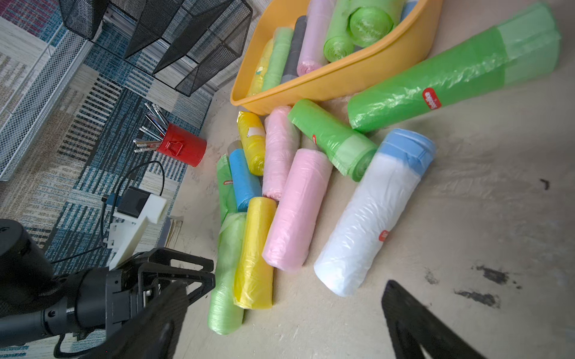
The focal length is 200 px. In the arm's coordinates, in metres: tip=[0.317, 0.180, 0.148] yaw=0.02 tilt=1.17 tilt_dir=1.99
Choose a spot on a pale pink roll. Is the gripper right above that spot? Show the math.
Pale pink roll: pixel (290, 233)
Spot straight below the gripper: (387, 301)
Gap right in the picture ~ -0.076 m
Gap up in the picture ~ 0.063 m
Picture right, in the arm's axes = (cos(yaw), sin(yaw)) = (cos(0.02), sin(0.02)) = (1.000, 0.020)
Picture up, in the arm's axes = (-sin(yaw), cos(yaw)) = (-0.020, 1.000)
Move = gap right * picture right + gap up * picture up = -0.076 * (1.000, 0.020) + 0.063 * (-0.020, 1.000) = (-0.077, 0.061) m
New position = tip + move = (0.317, 0.180) + (-0.077, 0.061) = (0.240, 0.241) m
Distance to move = sqrt((-0.077)**2 + 0.061**2) = 0.098 m
Lined up (within 0.02 m)? 0.098 >= 0.02, so no
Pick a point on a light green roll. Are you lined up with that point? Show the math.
Light green roll: pixel (284, 33)
Spot straight below the gripper: (387, 301)
Gap right in the picture ~ -0.060 m
Gap up in the picture ~ 0.414 m
Picture right, in the arm's axes = (cos(yaw), sin(yaw)) = (cos(0.02), sin(0.02)) = (1.000, 0.020)
Picture up, in the arm's axes = (-sin(yaw), cos(yaw)) = (-0.020, 1.000)
Move = gap right * picture right + gap up * picture up = -0.060 * (1.000, 0.020) + 0.414 * (-0.020, 1.000) = (-0.068, 0.413) m
New position = tip + move = (0.317, 0.180) + (-0.068, 0.413) = (0.249, 0.593) m
Distance to move = sqrt((-0.068)**2 + 0.413**2) = 0.419 m
Lined up (within 0.02 m)? 0.419 >= 0.02, so no
